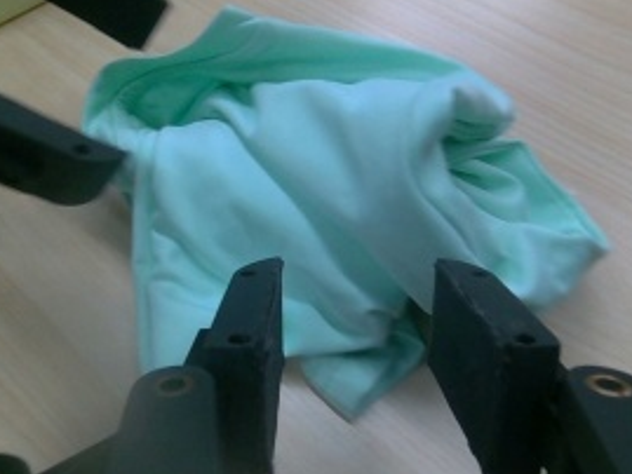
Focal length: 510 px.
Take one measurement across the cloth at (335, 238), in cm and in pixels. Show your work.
Physical size ≈ 12.4 cm
Edges: (211, 24), (412, 369)
Size in pixels = √((412 - 211)² + (369 - 24)²) = 399 px
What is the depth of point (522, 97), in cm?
23.3
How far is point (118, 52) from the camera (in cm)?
25.3
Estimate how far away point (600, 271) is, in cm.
18.2
